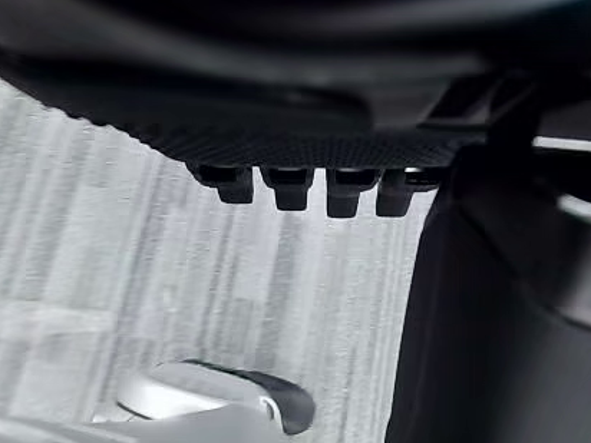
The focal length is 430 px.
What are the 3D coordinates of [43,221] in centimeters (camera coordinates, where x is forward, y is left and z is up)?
(55.5, 31.2, -0.2)

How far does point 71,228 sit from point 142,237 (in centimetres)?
8.4

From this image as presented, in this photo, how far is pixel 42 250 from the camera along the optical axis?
1.789 ft

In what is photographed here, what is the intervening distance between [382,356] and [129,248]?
0.397m

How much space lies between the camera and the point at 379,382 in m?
0.629

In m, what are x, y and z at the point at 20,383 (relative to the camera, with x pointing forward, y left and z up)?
(0.500, 0.317, -0.188)

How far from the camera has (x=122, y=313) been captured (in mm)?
551

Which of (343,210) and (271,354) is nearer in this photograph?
(343,210)

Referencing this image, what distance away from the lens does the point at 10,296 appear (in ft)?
1.715

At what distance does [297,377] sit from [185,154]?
56.7 centimetres

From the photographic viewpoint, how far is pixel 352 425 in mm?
600

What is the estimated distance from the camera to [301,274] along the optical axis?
2.088 feet

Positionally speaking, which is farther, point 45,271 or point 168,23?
point 45,271

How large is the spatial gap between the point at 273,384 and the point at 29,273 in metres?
0.331

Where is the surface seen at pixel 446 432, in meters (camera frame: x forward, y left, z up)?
(0.047, -0.018, -0.025)

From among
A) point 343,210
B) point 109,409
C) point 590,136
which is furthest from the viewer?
point 109,409

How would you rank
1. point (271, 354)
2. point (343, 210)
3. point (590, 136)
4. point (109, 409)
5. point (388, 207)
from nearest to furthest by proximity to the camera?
point (590, 136) < point (388, 207) < point (343, 210) < point (109, 409) < point (271, 354)

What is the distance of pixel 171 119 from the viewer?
0.207ft

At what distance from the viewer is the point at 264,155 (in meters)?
0.076

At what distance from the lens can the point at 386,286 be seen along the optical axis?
26.64 inches

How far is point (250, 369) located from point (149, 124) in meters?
0.559

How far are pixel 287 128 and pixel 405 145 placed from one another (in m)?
0.017

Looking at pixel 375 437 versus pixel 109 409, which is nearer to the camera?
pixel 109 409
